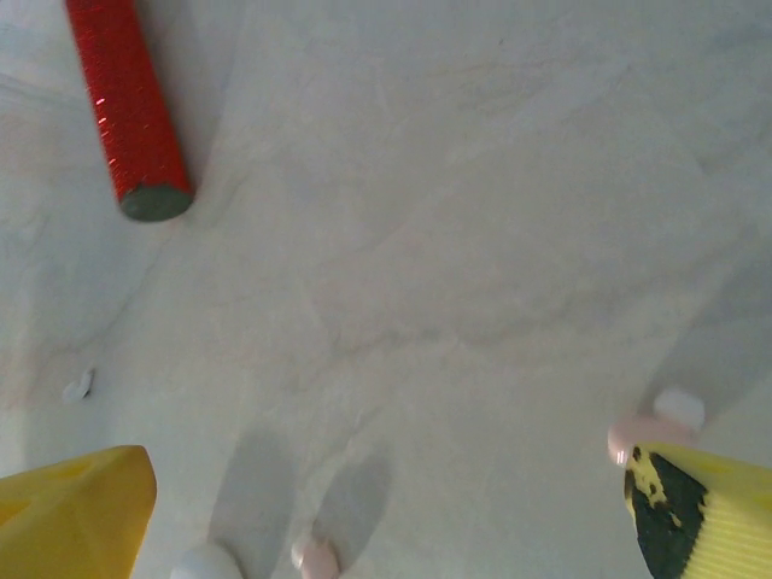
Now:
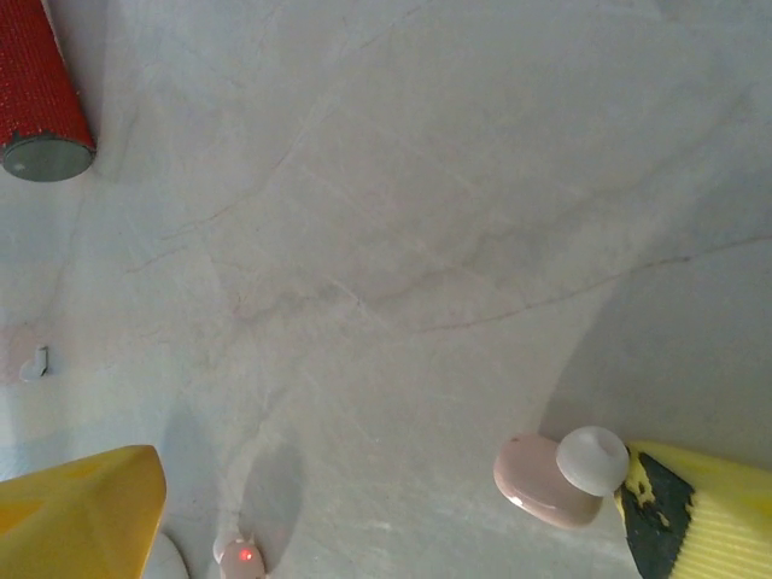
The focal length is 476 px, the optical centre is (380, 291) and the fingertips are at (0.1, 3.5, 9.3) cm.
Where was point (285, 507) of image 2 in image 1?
[366, 512]
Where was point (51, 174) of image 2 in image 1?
[153, 215]
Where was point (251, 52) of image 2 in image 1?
[375, 146]
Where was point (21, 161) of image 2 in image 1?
[136, 203]
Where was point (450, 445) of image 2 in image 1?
[534, 453]
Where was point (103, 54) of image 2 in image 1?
[215, 125]
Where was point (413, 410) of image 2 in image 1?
[502, 425]
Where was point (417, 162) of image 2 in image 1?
[519, 241]
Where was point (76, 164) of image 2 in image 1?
[176, 210]
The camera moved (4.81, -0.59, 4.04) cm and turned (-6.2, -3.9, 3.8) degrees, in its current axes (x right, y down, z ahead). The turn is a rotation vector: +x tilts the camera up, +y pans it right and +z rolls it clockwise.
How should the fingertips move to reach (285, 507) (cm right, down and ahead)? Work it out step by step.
Same point in image 1: (366, 512)
Lens distortion: small
Without the rotation = (366, 512) rotated by (6.2, 3.9, -3.8) degrees = (411, 452)
Disparity in x = 411 − 285 = 126 px
Pixels from centre = 411 − 380 = 31 px
Depth = (focal length × move right − pixels from centre × move ahead) / disparity = (476 × 4.81 − 31 × 4.04) / 126 = (2289.56 − 125.24) / 126 = 2164.32 / 126 = 17.2 cm
Right of the camera = (x − centre x) × depth / focal length = (285 − 380) × 17.2 / 476 = -3.4 cm
Down from the camera = (y − centre y) × depth / focal length = (507 − 291) × 17.2 / 476 = 7.8 cm
Offset = (right, down, depth) − fingertips = (-3.4, 7.8, 17.2) − (0.1, 3.5, 9.3) = (-3.5, 4.3, 7.9) cm
Between the fingers? no
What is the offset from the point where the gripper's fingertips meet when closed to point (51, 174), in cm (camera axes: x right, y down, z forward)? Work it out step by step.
Same point in image 1: (153, 215)
Lens distortion: small
Without the rotation = (153, 215) rotated by (6.2, 3.9, -3.8) degrees = (181, 178)
Disparity in x = 181 − 51 = 130 px
Pixels from centre = 181 − 380 = -199 px
Depth = (focal length × move right − pixels from centre × move ahead) / disparity = (476 × 4.81 − (-199) × 4.04) / 130 = (2289.56 − (-803.96)) / 130 = 3093.52 / 130 = 23.8 cm
Right of the camera ≈ -16.7 cm
Down from the camera ≈ -5.9 cm
Offset = (right, down, depth) − fingertips = (-16.7, -5.9, 23.8) − (0.1, 3.5, 9.3) = (-16.8, -9.4, 14.5) cm
Between the fingers? no
